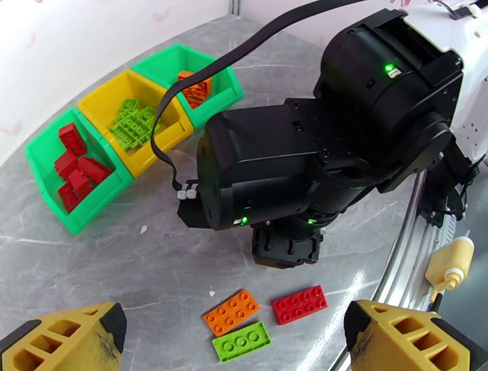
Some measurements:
(1) Determine the lateral and vertical displacement of the end effector required to align it with the lime green plate near (243, 341) in the end effector's frame. I need it in mm. Return JSON. Count right and down as positive.
Solution: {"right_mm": 6, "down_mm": 194}
(2) tool tip to the red plate near (299, 304), distance please
I need it in mm. Return JSON.
Solution: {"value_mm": 220}
(3) Quick check: fingertips to the orange plate near (232, 312), along the approach axis, how far? I need it in mm. Return JSON.
Solution: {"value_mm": 127}
(4) How much distance separates the camera from the lime green plate near (243, 341)? I need it in mm. Return JSON.
Solution: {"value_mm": 266}
(5) How much lateral travel brings the tool tip in line with the orange plate near (232, 312)? I need it in mm. Return JSON. Use signs: + is right.
Solution: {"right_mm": -7}
